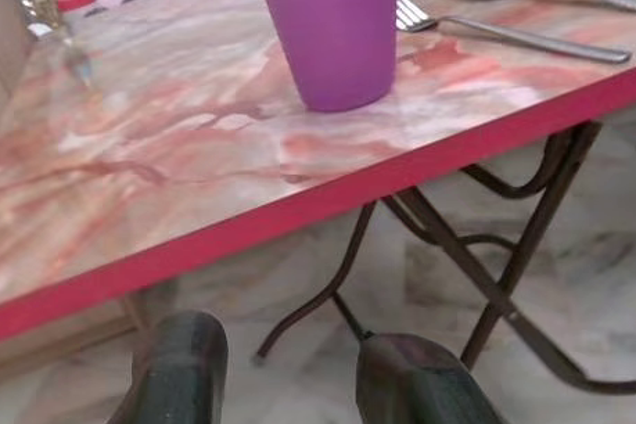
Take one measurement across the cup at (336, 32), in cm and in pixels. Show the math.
Actual size ~ 6.3 cm
Edge pixels: (277, 32), (395, 32)
Apparent size = 395 - 277 = 118 px
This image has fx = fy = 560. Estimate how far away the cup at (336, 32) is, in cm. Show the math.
Depth = focal length * actual size / apparent size = 560 * 6.3 / 118 = 29.9 cm
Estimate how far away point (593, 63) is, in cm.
27.5
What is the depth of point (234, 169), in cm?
29.8
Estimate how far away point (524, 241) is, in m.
0.68
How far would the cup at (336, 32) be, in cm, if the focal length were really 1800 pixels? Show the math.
Depth = focal length * actual size / apparent size = 1800 * 6.3 / 118 = 96.1 cm
